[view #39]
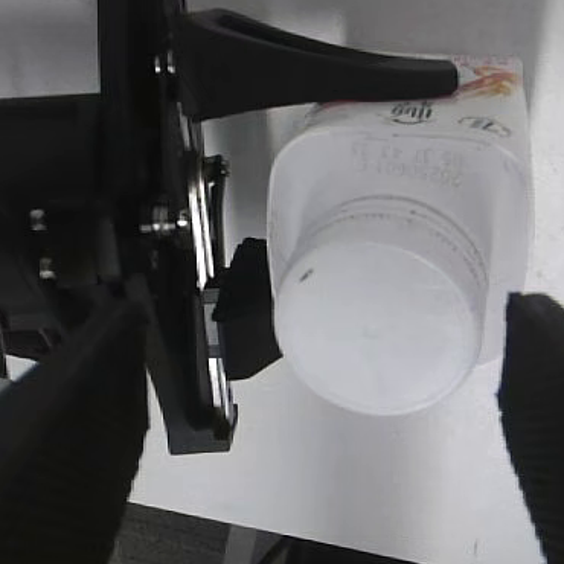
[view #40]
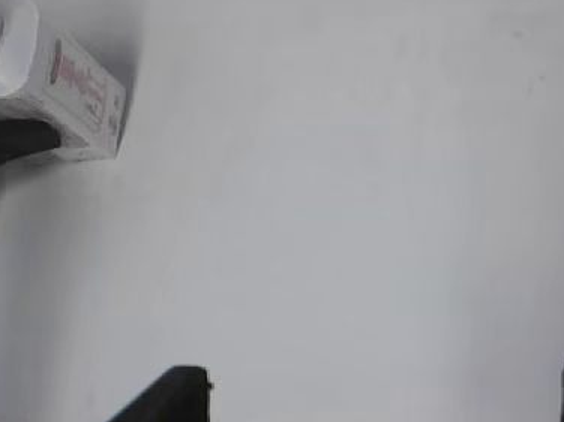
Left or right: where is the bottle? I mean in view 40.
left
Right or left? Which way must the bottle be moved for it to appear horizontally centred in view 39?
left
